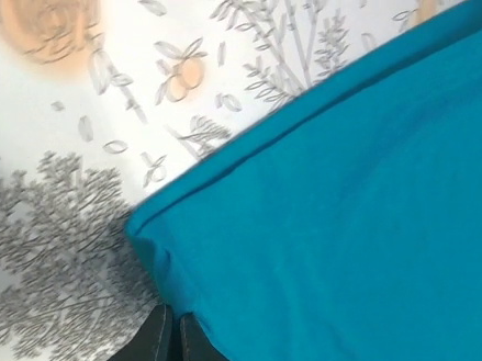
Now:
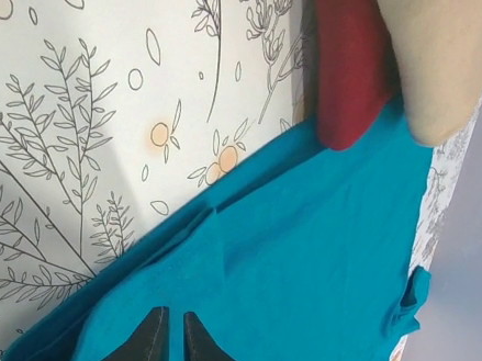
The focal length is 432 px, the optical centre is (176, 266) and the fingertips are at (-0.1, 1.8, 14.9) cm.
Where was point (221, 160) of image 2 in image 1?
[422, 8]
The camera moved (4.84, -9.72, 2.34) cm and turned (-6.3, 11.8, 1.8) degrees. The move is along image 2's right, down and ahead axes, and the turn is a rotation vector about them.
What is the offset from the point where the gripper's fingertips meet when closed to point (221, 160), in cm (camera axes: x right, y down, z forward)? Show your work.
In image 1: (422, 8)
Lens distortion: small
Without the rotation = (422, 8) rotated by (6.3, -11.8, -1.8) degrees = (320, -40)
Shift in y = -40 − 160 = -200 px
Pixels from centre = -40 − 266 = -306 px
Depth = (focal length × move down − pixels from centre × move ahead) ÷ shift = (432 × (-9.72) − (-306) × 2.34) ÷ (-200) = (-4199.04 − (-716.04)) ÷ (-200) = -3483 ÷ (-200) = 17.4 cm
Right of the camera = (x − centre x) × depth ÷ focal length = (221 − 176) × 17.4 ÷ 432 = 1.8 cm
Down from the camera = (y − centre y) × depth ÷ focal length = (160 − 266) × 17.4 ÷ 432 = -4.3 cm
Offset = (right, down, depth) − fingertips = (1.8, -4.3, 17.4) − (-0.1, 1.8, 14.9) = (1.9, -6.1, 2.5) cm
Is that point where the fingertips would close? no
